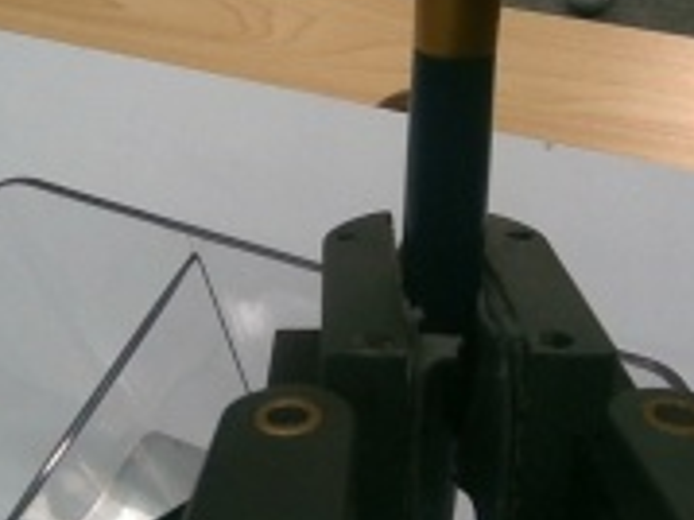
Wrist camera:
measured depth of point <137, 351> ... 139 mm
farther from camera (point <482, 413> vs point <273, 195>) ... Point <273, 195>
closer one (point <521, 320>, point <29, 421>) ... Point <521, 320>
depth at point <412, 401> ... 79 mm
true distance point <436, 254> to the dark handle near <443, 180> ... 8 mm
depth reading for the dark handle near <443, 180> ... 85 mm
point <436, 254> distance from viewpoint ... 88 mm
